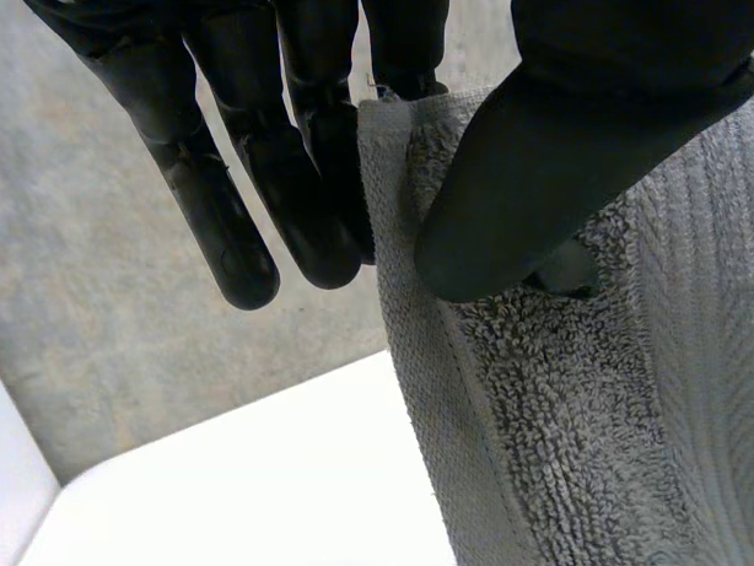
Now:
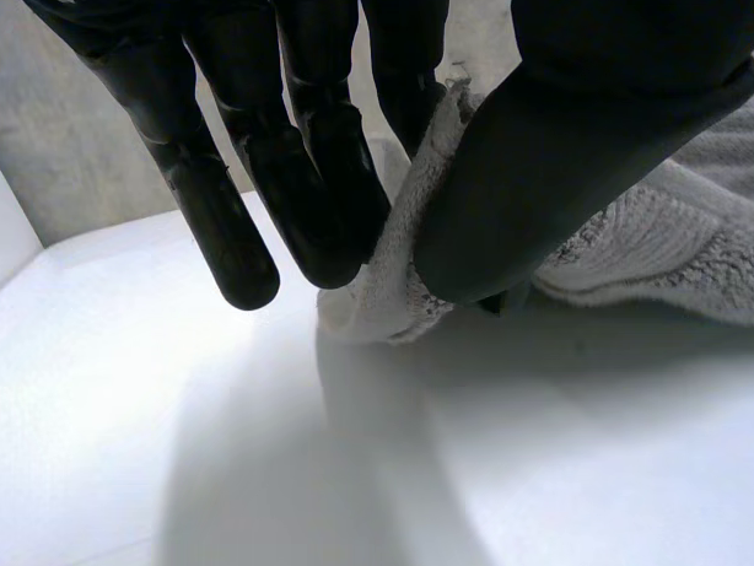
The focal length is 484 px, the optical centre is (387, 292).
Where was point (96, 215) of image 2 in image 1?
[113, 441]
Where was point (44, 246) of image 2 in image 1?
[62, 484]
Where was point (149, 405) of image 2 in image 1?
out of view
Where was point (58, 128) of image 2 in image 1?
[79, 366]
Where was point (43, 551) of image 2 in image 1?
out of view
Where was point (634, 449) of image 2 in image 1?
out of view
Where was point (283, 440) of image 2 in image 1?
out of view
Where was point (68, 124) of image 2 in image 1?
[88, 361]
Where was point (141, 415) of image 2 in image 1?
out of view
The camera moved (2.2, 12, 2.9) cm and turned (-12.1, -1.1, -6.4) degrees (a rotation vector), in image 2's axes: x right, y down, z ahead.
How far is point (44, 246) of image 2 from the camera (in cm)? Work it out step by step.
Match in image 1: (62, 484)
Lens distortion: small
Without the rotation = (62, 484) rotated by (12.1, 1.1, 6.4) degrees = (78, 338)
Disparity in y = 338 - 246 = 92 px
Pixels from centre = 338 - 292 = 46 px
Depth = (focal length · move down - pixels from centre · move ahead) / disparity = (484 · 12 - 46 · 2.9) / 92 = (5808 - 133.4) / 92 = 5674.6 / 92 = 61.7 cm
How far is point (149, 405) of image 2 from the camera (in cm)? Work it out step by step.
Match in image 1: out of view, so can't triangulate
Estimated depth ≈ 28.0 cm
